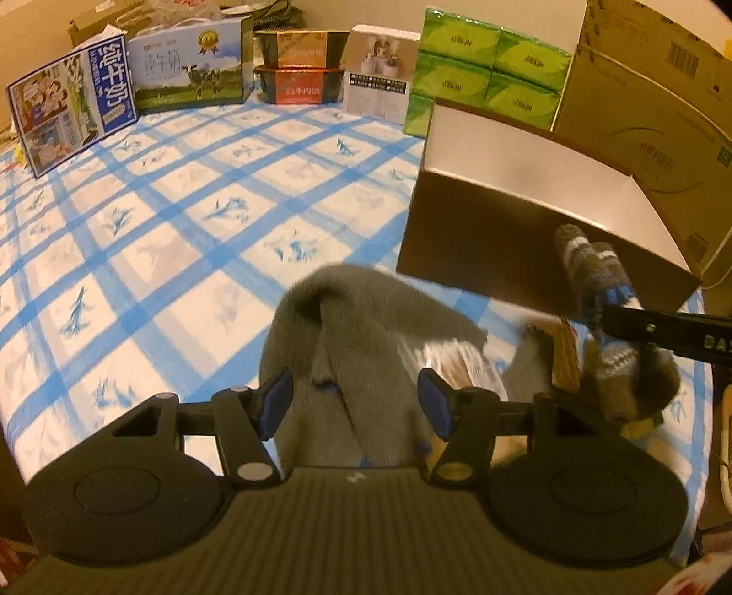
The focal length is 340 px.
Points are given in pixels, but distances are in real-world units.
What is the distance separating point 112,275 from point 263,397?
31.6 cm

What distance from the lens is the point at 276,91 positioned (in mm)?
633

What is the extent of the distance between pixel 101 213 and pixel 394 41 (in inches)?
22.09

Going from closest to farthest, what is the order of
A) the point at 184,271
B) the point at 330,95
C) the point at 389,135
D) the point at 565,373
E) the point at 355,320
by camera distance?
1. the point at 355,320
2. the point at 565,373
3. the point at 184,271
4. the point at 389,135
5. the point at 330,95

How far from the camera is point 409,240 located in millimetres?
308

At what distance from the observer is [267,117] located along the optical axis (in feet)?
1.946

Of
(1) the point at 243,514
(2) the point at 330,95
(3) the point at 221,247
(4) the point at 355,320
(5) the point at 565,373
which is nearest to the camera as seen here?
(1) the point at 243,514

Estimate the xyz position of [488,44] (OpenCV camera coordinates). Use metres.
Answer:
(0.223, -0.416, 0.435)

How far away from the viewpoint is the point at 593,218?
46.5 centimetres

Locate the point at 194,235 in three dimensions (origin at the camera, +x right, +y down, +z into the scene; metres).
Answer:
(-0.183, -0.061, 0.353)

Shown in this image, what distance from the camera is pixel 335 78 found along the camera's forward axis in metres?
0.624

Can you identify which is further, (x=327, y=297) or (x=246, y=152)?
(x=246, y=152)

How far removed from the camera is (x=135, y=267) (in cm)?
31.4

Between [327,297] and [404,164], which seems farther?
[404,164]

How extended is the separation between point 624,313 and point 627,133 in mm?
462

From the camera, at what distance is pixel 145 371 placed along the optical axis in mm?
242

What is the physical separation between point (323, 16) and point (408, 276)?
136.6 cm

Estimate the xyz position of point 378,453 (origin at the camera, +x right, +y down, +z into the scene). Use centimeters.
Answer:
(1.3, 10.2, 19.5)

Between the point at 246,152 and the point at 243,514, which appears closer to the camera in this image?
the point at 243,514

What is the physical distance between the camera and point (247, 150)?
1.615 feet

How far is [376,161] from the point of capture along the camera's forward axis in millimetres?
496

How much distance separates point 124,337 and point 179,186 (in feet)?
0.824

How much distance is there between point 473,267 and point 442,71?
1.325ft
